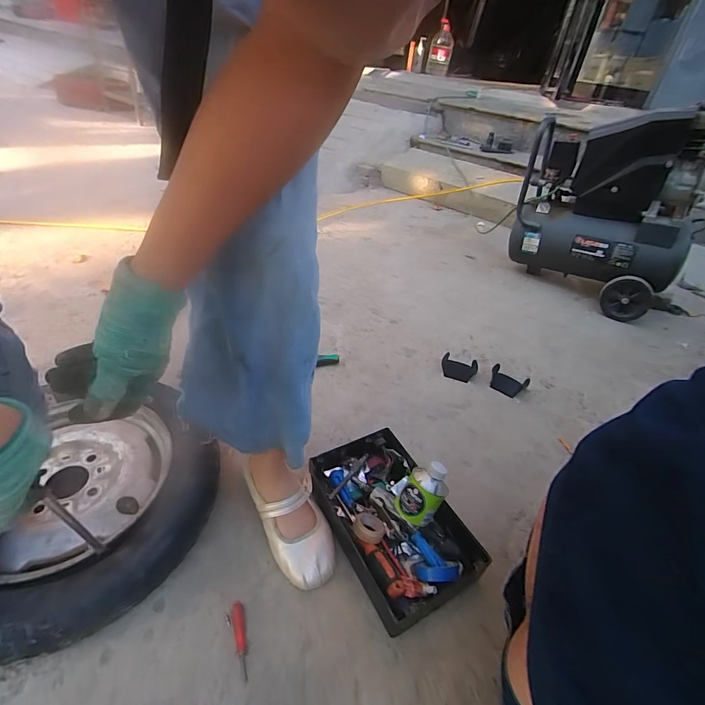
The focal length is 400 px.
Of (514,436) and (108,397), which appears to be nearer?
(108,397)

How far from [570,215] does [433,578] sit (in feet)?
3.694

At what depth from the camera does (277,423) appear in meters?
0.520

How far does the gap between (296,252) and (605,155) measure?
45.25 inches

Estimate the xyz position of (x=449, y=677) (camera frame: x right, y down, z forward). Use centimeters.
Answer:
(12.7, 42.2, 52.5)

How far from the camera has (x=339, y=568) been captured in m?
0.626

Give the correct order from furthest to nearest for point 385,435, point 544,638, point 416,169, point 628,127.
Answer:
point 416,169 > point 628,127 > point 385,435 > point 544,638

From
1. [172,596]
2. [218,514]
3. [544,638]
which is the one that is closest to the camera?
[544,638]

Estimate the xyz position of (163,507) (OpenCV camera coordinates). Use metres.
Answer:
(-0.274, 0.225, 0.586)

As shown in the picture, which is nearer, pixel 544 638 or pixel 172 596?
pixel 544 638

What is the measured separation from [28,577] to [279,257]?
534mm

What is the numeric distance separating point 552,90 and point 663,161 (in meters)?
1.490

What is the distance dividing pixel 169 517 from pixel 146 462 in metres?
0.133

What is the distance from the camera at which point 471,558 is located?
2.014ft

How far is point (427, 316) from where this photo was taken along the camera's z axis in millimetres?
1242

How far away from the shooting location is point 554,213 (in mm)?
1270

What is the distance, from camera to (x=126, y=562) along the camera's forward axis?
53.4cm

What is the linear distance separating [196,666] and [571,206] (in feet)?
4.598

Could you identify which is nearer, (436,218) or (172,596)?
(172,596)

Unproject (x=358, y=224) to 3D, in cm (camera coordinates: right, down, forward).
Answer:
(2.5, -55.0, 173.1)

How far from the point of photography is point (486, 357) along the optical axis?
42.35 inches

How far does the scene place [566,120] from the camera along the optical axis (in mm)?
2135

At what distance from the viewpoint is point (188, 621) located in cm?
56.0
